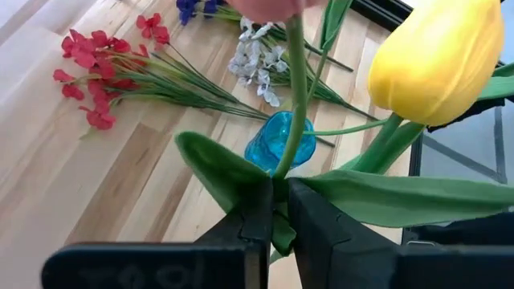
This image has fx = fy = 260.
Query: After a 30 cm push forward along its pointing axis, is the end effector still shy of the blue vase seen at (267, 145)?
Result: no
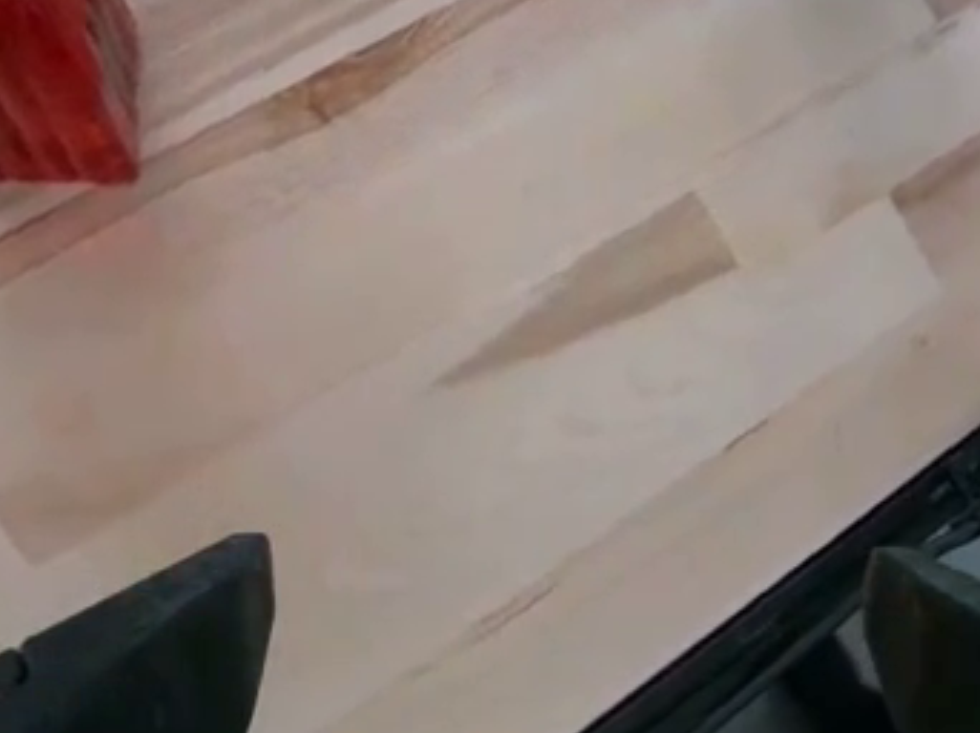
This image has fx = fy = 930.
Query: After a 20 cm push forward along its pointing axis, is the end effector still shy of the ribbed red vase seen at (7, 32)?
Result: no
